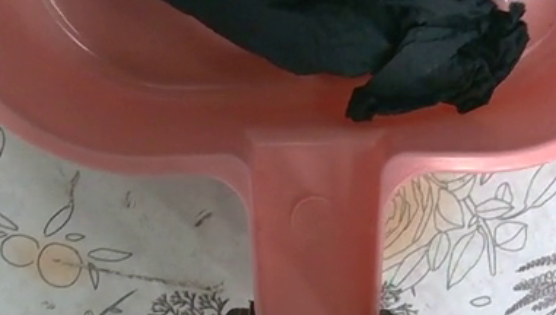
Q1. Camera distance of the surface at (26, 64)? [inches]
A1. About 5.1 inches from the camera.

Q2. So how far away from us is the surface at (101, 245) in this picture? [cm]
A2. Around 16.0 centimeters.

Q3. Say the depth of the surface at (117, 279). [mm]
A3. 163 millimeters.

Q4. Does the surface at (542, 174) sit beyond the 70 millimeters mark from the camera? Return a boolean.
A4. true

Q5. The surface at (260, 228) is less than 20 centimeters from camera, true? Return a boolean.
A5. true

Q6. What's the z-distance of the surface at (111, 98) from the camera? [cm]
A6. I'd estimate 13.8 centimeters.

